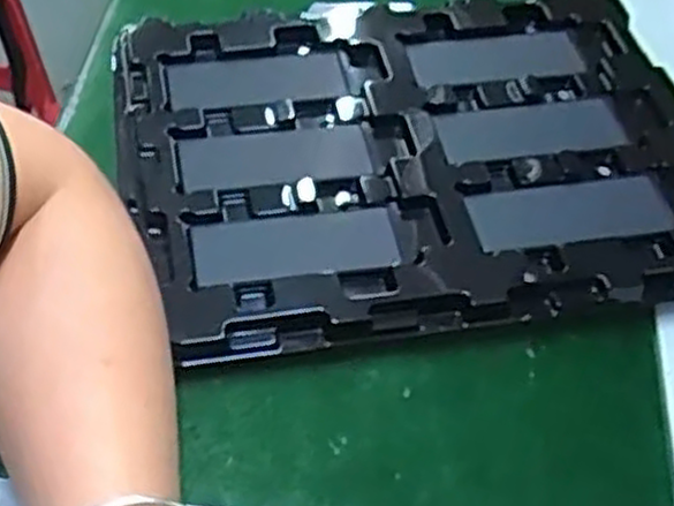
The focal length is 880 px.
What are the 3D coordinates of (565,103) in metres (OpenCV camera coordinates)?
(0.117, -0.075, 0.480)

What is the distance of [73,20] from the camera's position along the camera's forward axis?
1253mm

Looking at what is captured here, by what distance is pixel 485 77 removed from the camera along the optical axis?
490 mm

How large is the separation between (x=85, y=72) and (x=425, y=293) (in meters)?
0.232

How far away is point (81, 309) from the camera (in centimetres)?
30.3

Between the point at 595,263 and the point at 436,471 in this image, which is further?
the point at 595,263

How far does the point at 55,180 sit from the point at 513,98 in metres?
0.248

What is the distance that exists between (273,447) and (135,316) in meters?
0.085

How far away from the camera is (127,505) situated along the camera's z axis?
266 mm

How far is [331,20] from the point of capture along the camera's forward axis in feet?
1.732

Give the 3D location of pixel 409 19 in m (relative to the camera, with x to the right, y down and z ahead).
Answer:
(0.040, -0.131, 0.530)

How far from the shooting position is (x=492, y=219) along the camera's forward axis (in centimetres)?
41.9

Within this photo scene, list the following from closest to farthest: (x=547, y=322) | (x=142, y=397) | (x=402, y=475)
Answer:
(x=142, y=397), (x=402, y=475), (x=547, y=322)

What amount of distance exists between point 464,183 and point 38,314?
0.707 ft

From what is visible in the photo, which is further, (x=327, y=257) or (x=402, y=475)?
(x=327, y=257)

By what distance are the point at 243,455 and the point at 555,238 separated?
0.570 feet

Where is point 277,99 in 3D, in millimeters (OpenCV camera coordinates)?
(-32, -78, 471)

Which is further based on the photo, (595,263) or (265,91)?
(265,91)

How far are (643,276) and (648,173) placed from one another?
0.219 feet

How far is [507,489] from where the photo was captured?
13.49 inches

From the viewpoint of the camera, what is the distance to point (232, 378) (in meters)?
0.368

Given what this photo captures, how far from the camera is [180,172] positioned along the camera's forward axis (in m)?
0.426

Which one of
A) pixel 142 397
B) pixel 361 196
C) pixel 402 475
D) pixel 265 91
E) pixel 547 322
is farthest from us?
pixel 265 91
